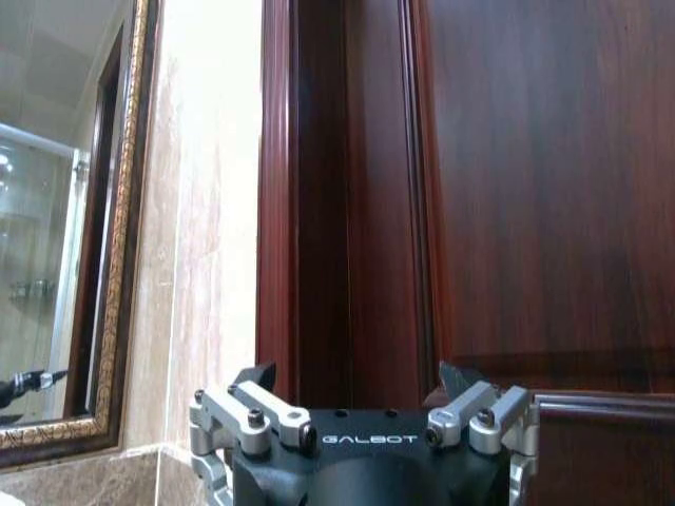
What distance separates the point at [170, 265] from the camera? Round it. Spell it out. Eighty centimetres.
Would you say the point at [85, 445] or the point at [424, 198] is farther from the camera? The point at [85, 445].
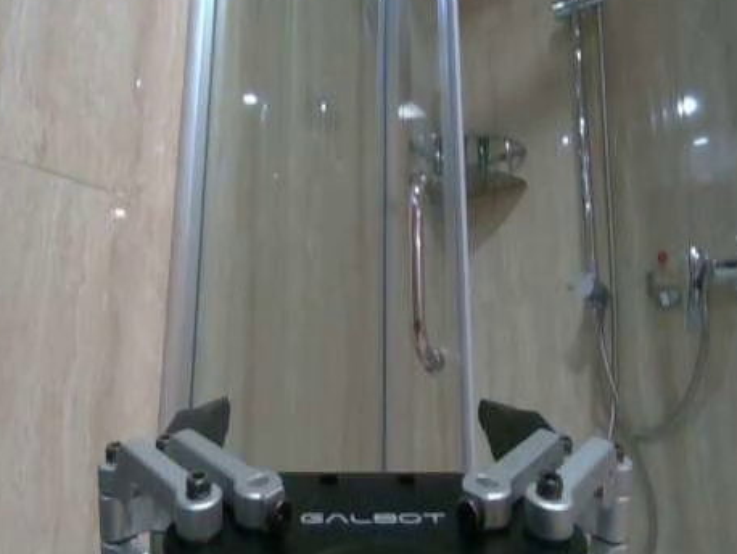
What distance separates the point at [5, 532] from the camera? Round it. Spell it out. Sixty centimetres.
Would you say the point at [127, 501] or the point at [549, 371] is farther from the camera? The point at [549, 371].
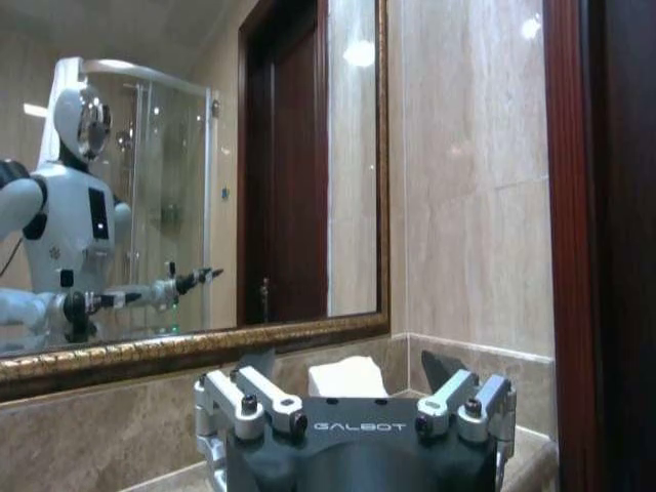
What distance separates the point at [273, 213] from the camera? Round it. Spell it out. One hundred seventy-two centimetres.
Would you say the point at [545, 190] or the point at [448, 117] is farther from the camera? The point at [448, 117].
